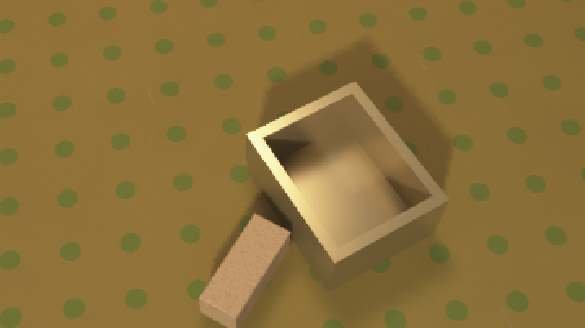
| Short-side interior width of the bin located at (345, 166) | 3 inches |
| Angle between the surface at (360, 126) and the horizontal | 90° |
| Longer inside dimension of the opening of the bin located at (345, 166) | 3 inches |
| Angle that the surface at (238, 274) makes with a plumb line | 90° |
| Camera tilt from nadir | 30° |
